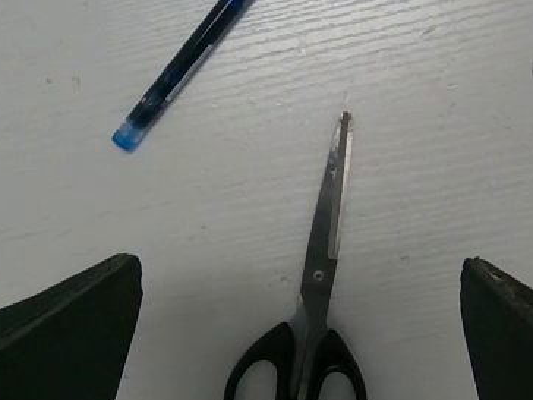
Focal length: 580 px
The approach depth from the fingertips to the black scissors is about 0.03 m.
